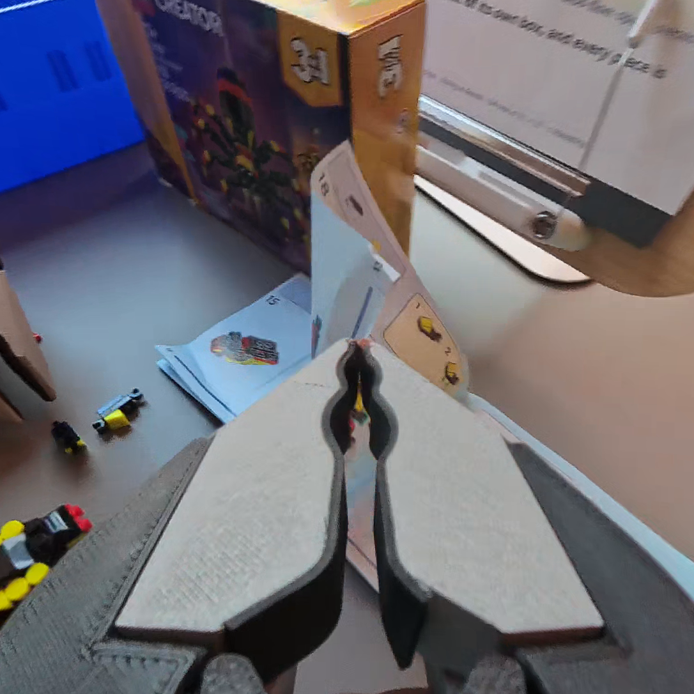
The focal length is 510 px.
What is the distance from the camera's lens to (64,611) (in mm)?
64

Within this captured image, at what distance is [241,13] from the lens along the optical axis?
225mm

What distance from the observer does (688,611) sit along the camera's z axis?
0.063 metres

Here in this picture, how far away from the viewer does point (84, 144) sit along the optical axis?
400 mm

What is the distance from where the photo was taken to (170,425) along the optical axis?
256 mm

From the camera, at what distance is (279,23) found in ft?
0.701

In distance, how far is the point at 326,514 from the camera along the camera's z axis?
78 mm

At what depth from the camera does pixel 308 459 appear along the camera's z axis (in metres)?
0.090

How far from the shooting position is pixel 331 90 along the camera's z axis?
0.213 meters
